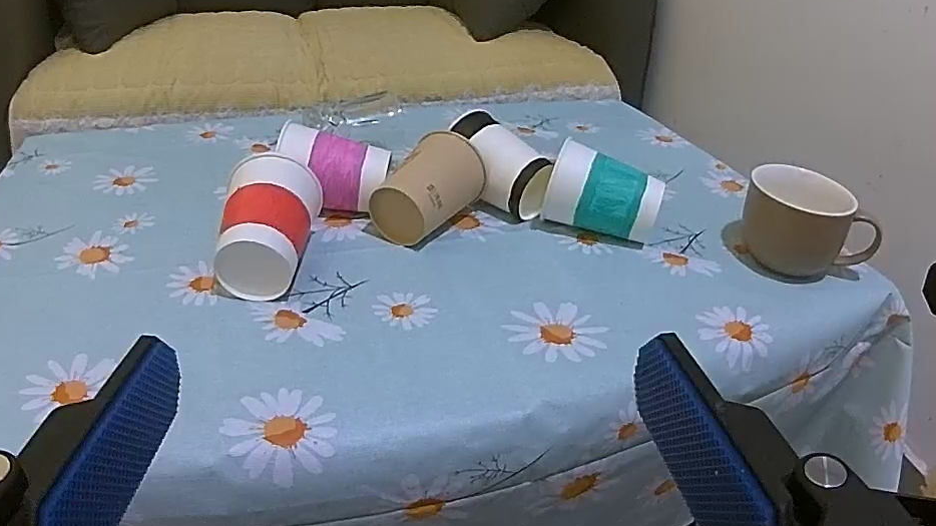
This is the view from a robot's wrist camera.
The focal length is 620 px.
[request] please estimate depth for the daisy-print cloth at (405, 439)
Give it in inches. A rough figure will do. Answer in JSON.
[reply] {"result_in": 12}
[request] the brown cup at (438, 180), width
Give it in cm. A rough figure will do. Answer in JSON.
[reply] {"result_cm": 6}
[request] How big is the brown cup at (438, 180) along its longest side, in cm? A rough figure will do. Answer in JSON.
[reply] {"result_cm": 10}
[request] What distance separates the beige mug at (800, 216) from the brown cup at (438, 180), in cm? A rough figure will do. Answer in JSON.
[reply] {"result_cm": 29}
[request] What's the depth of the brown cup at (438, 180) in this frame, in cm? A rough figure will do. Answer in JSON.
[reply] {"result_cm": 47}
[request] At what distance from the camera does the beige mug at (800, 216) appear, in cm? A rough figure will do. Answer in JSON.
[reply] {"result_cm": 41}
